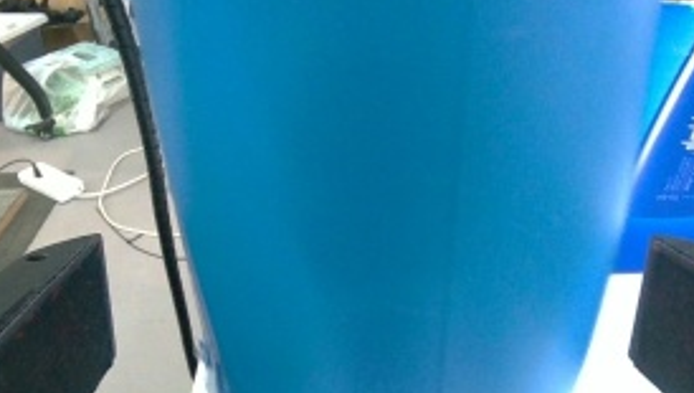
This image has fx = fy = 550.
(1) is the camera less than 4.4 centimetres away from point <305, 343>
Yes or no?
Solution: no
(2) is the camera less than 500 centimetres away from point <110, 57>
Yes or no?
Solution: yes
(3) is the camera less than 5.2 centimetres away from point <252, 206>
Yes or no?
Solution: no
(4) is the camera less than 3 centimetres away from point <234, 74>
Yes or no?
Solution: no
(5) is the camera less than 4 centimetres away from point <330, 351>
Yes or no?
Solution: no
